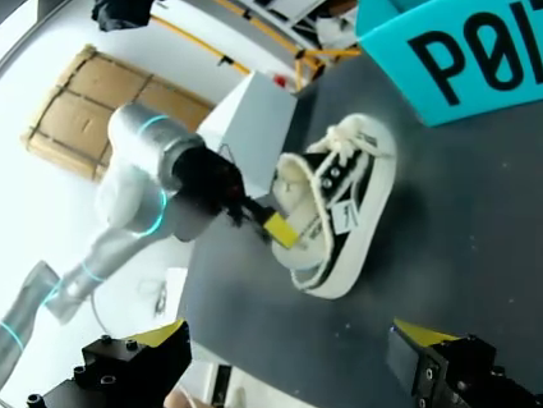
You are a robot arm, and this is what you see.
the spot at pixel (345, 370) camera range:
25.4cm
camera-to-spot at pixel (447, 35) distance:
17.9cm
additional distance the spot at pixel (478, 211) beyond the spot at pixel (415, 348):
13.8cm
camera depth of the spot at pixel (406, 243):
26.8cm
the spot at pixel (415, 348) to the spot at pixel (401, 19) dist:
26.2cm
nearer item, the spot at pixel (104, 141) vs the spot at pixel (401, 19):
the spot at pixel (401, 19)
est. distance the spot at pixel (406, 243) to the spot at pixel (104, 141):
164.7cm
